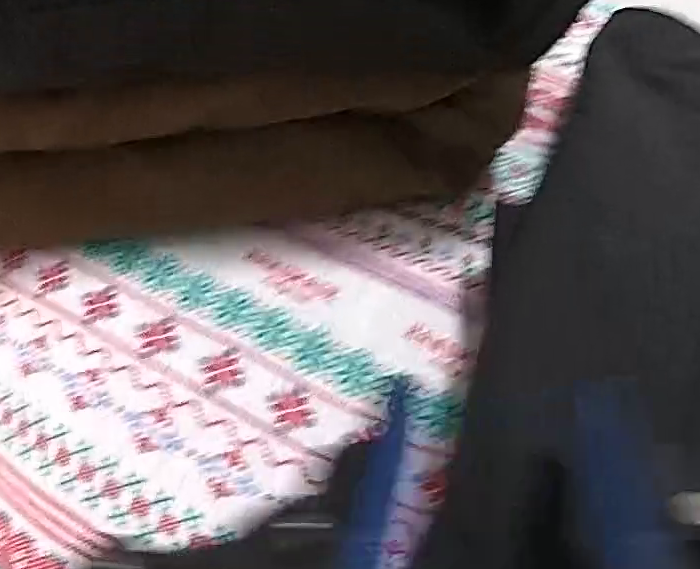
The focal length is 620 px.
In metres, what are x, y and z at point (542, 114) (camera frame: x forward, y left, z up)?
(0.282, -0.092, 0.083)

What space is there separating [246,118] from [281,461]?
11.4cm

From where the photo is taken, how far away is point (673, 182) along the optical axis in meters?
0.199

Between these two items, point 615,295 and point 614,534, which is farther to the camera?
point 615,295

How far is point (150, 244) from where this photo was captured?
0.238 m

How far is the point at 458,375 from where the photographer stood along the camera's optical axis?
210 millimetres

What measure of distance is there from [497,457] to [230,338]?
10.2 centimetres

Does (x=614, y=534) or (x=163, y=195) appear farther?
(x=163, y=195)

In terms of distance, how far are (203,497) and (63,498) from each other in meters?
0.050

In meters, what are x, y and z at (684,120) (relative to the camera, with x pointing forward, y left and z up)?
(0.213, -0.131, 0.066)

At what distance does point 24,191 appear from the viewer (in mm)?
220

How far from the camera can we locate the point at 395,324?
0.224 m

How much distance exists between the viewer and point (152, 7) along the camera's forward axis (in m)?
0.161

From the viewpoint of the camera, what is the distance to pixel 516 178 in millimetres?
261

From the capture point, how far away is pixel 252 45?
0.585ft

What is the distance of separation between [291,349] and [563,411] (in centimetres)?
9.5

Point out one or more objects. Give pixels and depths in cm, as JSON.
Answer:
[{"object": "patterned blanket", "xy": [176, 333], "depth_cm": 21.7}]

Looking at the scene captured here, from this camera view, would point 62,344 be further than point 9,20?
Yes
